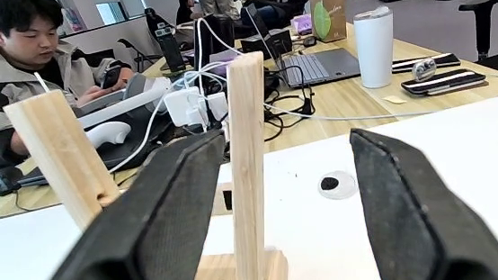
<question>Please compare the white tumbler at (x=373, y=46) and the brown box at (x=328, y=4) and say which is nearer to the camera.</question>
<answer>white tumbler</answer>
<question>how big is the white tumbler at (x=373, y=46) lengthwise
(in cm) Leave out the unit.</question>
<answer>18.0</answer>
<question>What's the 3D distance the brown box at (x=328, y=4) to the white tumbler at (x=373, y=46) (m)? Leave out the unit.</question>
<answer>0.671</answer>
